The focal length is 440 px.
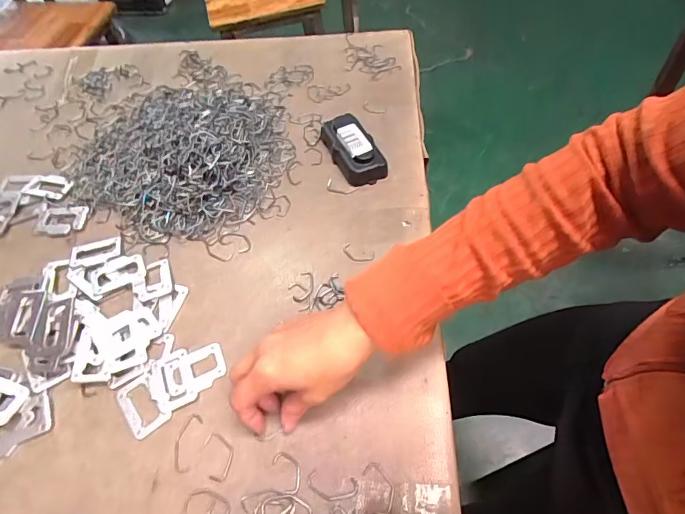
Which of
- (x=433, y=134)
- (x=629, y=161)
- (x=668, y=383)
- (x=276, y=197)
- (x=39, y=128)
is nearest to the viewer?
(x=629, y=161)

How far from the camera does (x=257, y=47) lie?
2.263 feet

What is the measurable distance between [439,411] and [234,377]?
0.170 m

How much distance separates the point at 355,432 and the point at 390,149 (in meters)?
0.343

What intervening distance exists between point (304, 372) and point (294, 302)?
13.3 centimetres

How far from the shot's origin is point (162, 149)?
54.3 cm

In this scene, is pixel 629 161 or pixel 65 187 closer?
pixel 629 161

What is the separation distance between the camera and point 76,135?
61.4 centimetres

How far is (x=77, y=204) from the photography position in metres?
0.536

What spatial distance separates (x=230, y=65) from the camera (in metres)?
0.670

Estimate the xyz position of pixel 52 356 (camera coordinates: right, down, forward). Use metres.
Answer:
(-0.260, 0.089, 0.411)

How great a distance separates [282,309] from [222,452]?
0.135 m

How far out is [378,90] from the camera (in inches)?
24.61

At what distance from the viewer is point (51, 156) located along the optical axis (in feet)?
1.938

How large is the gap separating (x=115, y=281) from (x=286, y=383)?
0.250 meters

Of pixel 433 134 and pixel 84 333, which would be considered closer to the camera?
pixel 84 333

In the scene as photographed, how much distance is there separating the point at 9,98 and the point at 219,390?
59.1 cm

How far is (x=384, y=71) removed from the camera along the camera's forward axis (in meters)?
0.654

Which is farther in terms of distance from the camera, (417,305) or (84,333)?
(84,333)

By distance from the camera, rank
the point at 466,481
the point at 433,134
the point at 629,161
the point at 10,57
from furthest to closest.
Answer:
the point at 433,134, the point at 466,481, the point at 10,57, the point at 629,161

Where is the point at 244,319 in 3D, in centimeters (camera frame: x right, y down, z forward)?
(-9.5, 6.1, 43.6)

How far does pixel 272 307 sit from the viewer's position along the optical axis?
440 mm

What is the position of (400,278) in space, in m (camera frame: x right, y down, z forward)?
(0.041, 0.015, 0.309)
